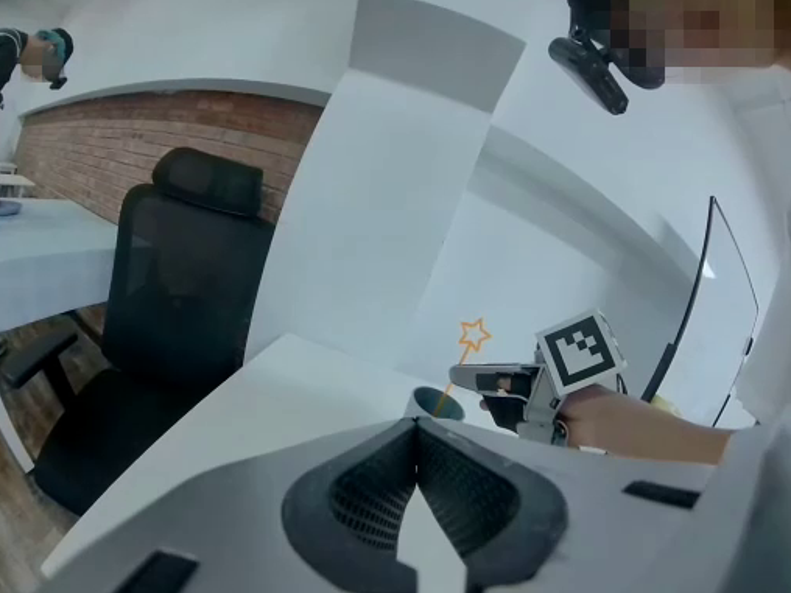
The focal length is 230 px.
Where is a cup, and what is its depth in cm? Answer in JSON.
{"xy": [425, 399], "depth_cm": 33.4}
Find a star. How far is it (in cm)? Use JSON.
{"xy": [474, 333], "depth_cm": 80.0}
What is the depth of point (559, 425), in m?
0.21
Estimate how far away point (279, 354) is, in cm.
46.4
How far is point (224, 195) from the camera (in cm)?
54.9
